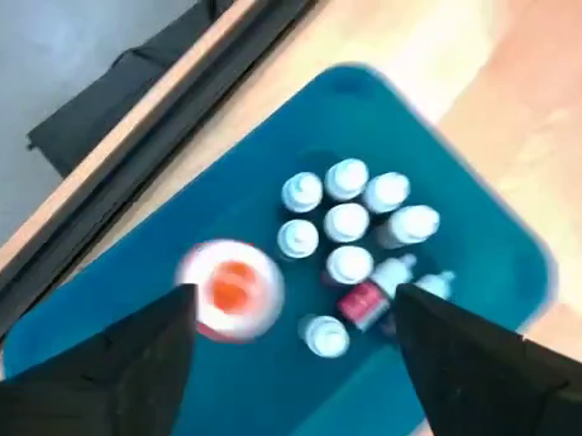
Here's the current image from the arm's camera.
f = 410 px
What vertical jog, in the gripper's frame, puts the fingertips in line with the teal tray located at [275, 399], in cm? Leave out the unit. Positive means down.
9.5
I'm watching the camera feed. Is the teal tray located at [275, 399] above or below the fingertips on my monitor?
below
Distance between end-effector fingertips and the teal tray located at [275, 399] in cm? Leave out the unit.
11.7
